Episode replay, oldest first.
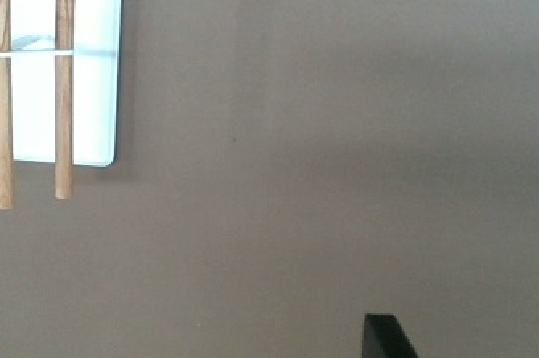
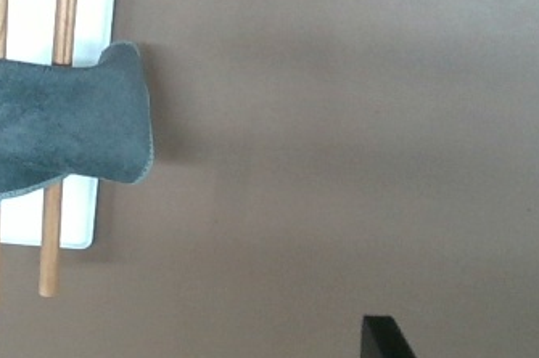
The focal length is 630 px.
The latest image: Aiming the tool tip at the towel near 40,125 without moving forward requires 10.9 centimeters left and 3.2 centimeters up.
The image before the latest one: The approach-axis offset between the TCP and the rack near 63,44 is 32.1 centimeters.
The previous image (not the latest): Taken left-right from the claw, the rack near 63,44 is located 10.9 centimeters left.
